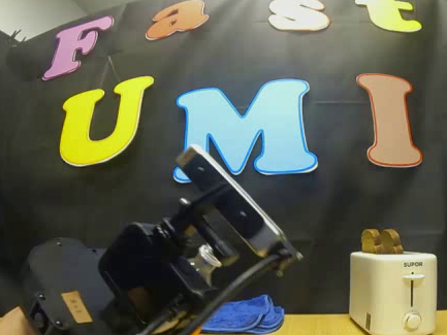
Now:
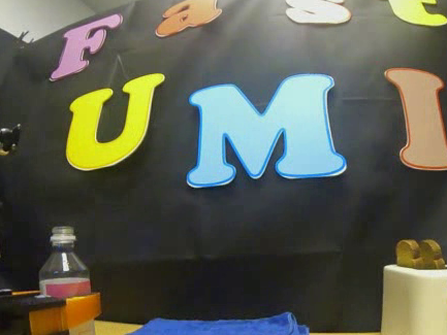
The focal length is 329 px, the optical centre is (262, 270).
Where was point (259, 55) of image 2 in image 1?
[242, 60]
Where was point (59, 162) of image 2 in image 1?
[53, 158]
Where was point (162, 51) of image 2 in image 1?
[151, 54]
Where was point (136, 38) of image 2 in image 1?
[127, 40]
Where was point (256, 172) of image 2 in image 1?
[236, 169]
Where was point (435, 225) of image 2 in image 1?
[399, 216]
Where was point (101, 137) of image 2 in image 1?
[93, 135]
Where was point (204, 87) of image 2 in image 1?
[190, 89]
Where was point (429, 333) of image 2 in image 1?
[388, 309]
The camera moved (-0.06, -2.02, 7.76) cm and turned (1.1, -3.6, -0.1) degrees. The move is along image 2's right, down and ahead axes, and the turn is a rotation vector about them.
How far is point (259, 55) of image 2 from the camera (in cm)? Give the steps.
Same point in image 1: (242, 60)
Lens distortion: too large to triangulate
Depth by eye ≈ 66.5 cm
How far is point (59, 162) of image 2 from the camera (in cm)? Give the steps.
Same point in image 1: (53, 158)
Lens distortion: too large to triangulate
Depth by eye ≈ 72.9 cm
